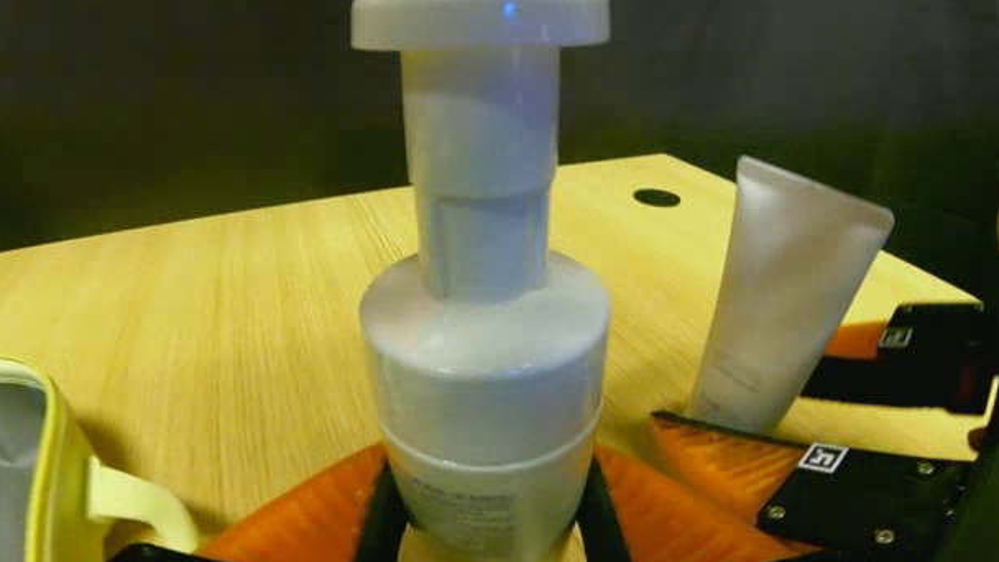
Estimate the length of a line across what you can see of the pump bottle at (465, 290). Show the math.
True span ≈ 4.4 cm
Edges: (365, 291), (605, 290)
Apparent span = √((605 - 365)² + (291 - 290)²) = 240 px
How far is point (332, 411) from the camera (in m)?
0.290
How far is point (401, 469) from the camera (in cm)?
10.1
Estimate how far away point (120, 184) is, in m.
0.449
